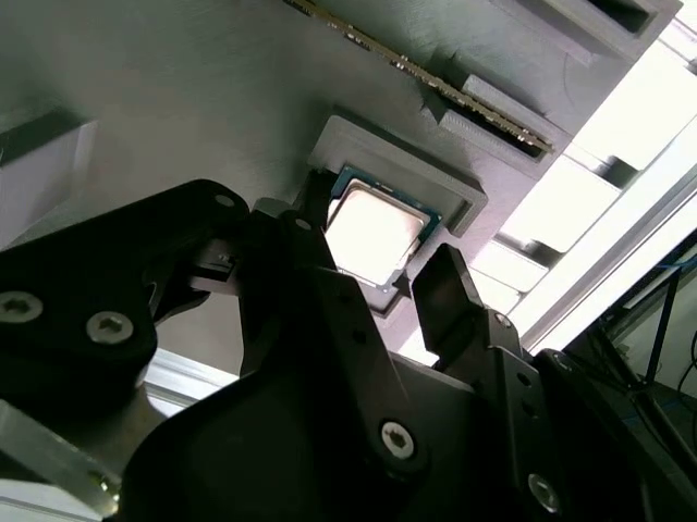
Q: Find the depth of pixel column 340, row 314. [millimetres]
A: Looks like 85 mm.
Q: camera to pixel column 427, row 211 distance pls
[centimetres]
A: It's about 14.4 cm away.
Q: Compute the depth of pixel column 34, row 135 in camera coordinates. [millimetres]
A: That's 124 mm.
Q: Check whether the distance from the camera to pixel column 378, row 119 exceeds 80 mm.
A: yep
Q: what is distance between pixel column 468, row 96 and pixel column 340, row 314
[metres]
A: That's roughly 0.068 m.
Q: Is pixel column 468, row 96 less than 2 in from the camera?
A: nope
